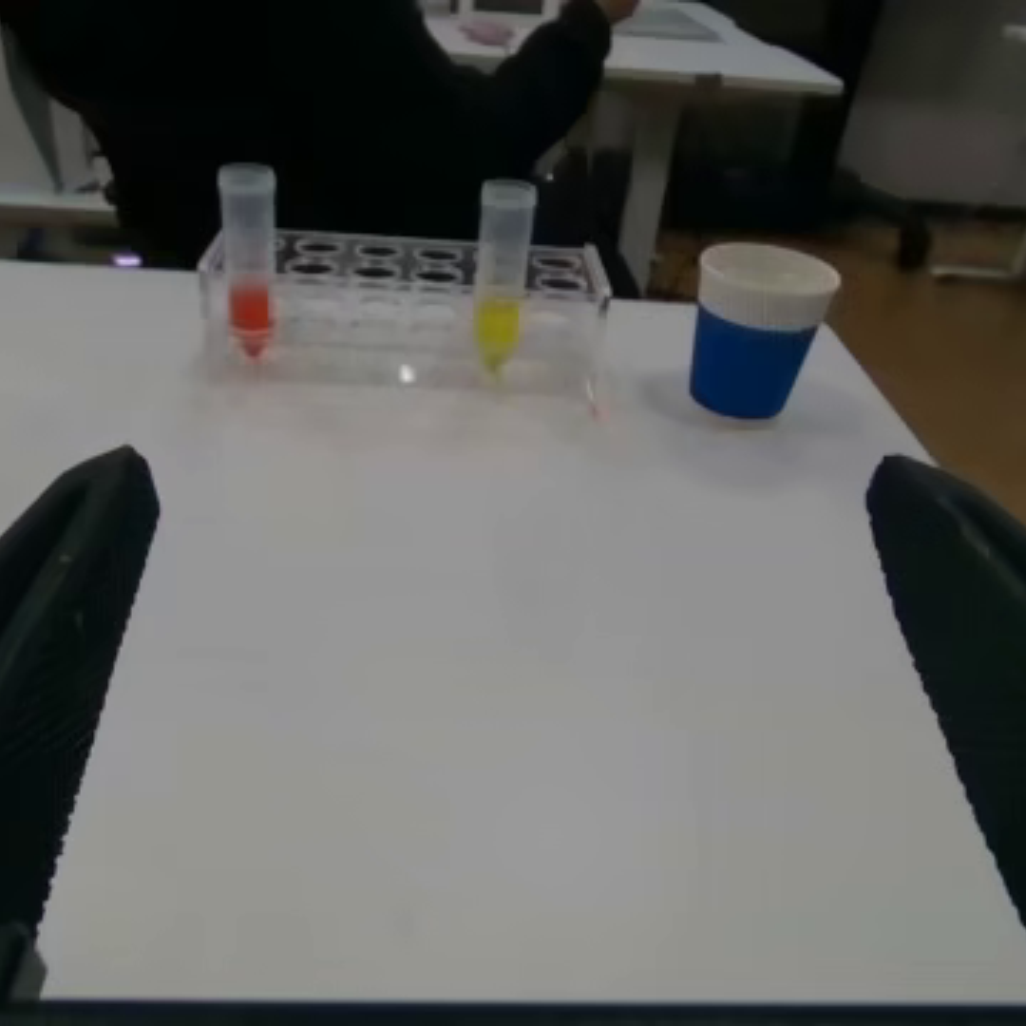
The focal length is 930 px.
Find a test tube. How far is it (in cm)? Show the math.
Pixel: (511, 198)
Edges: (495, 375), (510, 181)
Apparent size = sqrt((510 - 495)^2 + (375 - 181)^2) = 195 px
Actual size ≈ 11.4 cm
Depth = focal length * actual size / apparent size = 930 * 11.4 / 195 = 54.4 cm
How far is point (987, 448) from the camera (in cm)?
201.3
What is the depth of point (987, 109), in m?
3.158
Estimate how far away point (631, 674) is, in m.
0.386
